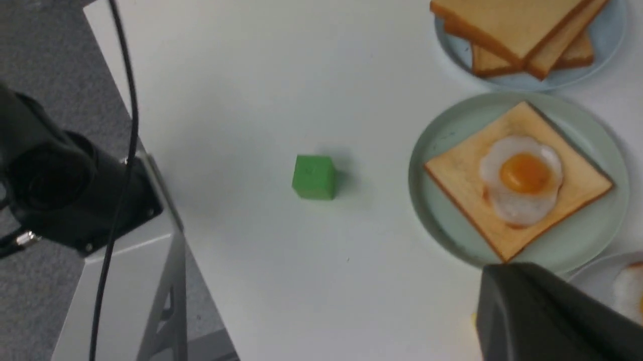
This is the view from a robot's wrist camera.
Question: Say the depth of pixel [432, 172].
Answer: 433 millimetres

Question: Which one is deeper in the image, pixel [72, 96] or pixel [114, 246]?
Answer: pixel [72, 96]

Question: What is the Euclidean distance between pixel [24, 84] and pixel [63, 137]?
Answer: 1737 millimetres

Question: Give me the range from the camera to pixel [24, 84].
Answer: 1785 millimetres

Question: Between pixel [63, 137] and pixel [312, 254], which is at greater depth?
Answer: pixel [312, 254]

Question: Work out how far pixel [42, 66] is from the camera's viewpoint.
Answer: 1799 millimetres

Question: how far is it pixel [114, 246] to pixel [312, 254]
Answer: 215 millimetres

Question: How far does pixel [72, 96] sit from pixel [432, 172]?
Answer: 1690 millimetres

